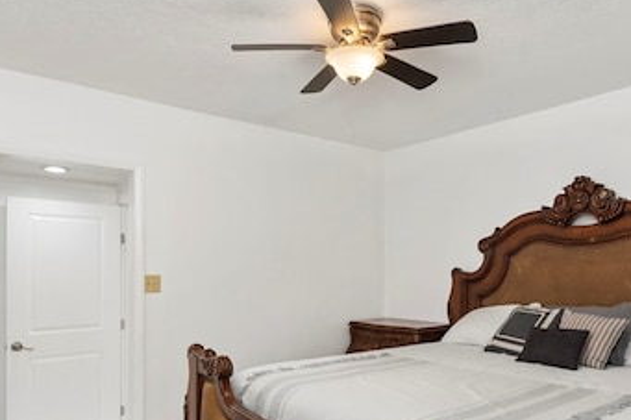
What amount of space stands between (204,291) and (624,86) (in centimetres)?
325

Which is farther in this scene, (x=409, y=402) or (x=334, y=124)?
(x=334, y=124)

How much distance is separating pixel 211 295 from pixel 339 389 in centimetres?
200

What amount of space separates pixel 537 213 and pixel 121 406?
3.49 m

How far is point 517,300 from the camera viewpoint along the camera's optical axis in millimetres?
3758

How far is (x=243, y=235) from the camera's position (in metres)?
4.15

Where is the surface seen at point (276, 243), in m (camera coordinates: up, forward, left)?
(-0.30, 4.33, 0.32)

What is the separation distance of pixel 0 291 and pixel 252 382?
2.14 meters

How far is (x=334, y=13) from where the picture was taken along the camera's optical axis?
2046 mm

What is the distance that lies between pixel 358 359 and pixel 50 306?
2306 millimetres

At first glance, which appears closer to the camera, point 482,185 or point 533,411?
point 533,411

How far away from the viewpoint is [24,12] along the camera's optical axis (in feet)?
8.61

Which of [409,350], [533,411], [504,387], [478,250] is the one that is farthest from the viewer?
[478,250]

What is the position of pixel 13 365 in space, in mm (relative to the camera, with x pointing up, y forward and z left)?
(-1088, 3561, 2076)

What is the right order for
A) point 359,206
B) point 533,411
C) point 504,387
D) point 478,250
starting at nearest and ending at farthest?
point 533,411 < point 504,387 < point 478,250 < point 359,206

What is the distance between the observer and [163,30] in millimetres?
2760

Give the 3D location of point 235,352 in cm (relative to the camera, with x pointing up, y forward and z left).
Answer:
(-114, 399, 62)

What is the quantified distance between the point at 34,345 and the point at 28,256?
2.05 ft

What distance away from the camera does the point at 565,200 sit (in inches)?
141

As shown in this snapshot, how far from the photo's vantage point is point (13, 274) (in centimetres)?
361

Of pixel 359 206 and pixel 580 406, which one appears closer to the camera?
pixel 580 406

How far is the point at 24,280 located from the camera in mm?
3639

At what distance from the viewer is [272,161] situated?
4390mm
